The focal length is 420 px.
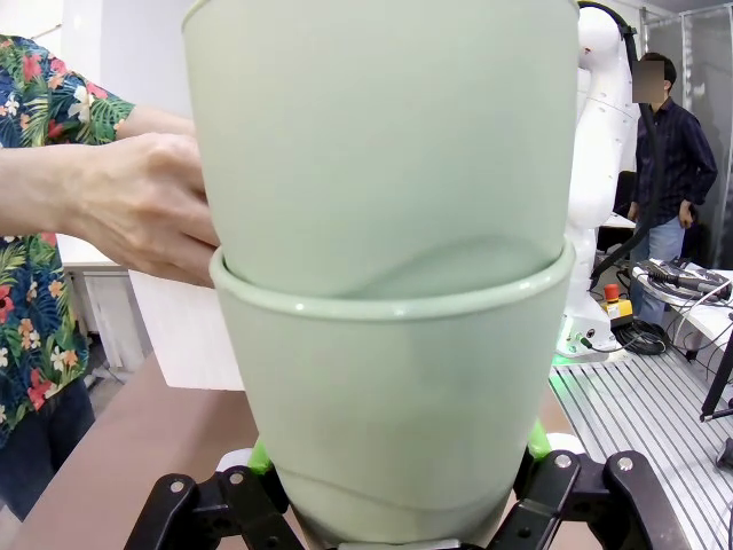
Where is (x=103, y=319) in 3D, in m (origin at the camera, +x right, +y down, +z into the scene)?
(-1.415, 0.194, 1.892)

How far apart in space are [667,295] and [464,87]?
3.748 ft

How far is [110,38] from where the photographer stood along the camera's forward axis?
1.459 m

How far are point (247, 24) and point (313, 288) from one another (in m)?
0.042

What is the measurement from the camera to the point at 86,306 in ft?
7.002

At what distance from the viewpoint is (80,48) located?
1379mm

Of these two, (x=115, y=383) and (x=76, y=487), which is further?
(x=115, y=383)

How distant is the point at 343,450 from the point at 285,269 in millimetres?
37

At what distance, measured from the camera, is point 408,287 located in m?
0.063

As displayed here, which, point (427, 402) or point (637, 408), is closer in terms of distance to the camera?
point (427, 402)

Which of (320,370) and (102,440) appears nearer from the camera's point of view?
(320,370)

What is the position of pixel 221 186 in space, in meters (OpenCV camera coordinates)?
(-0.025, -0.016, 0.066)

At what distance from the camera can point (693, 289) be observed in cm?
89.3

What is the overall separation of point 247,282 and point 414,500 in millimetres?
56

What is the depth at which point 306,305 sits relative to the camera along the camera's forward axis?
0.064 metres

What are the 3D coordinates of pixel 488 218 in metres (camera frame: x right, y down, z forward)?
(0.018, -0.010, 0.061)

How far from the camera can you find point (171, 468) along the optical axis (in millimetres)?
387

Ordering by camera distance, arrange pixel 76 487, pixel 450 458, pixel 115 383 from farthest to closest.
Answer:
1. pixel 115 383
2. pixel 76 487
3. pixel 450 458

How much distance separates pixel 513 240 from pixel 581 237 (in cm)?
80.7

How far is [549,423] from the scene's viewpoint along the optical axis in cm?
46.2

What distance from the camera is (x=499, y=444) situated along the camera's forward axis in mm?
79

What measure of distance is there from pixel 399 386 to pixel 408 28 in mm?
54

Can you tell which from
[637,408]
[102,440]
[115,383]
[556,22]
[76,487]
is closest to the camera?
[556,22]
